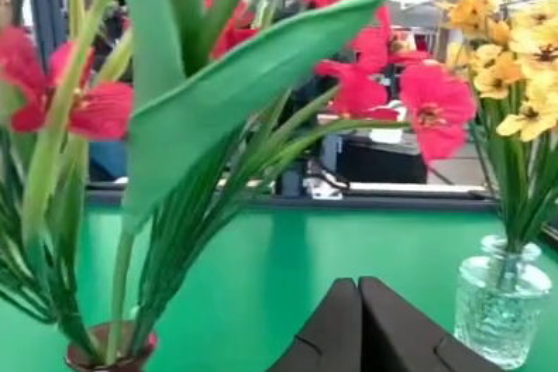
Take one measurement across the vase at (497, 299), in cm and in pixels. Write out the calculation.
Physical size: about 6.6 cm
Opposite edges: (458, 286), (540, 313)
Apparent size = sqrt((540 - 458)^2 + (313 - 286)^2) = 86 px
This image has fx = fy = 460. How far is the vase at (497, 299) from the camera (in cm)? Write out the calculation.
Distance from the camera = focal length * physical size / apparent size = 460 * 6.6 / 86 = 35.3 cm
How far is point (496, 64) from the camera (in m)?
0.288
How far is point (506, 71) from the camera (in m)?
0.280
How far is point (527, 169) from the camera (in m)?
0.320
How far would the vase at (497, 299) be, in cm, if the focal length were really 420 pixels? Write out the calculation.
Distance from the camera = focal length * physical size / apparent size = 420 * 6.6 / 86 = 32.2 cm
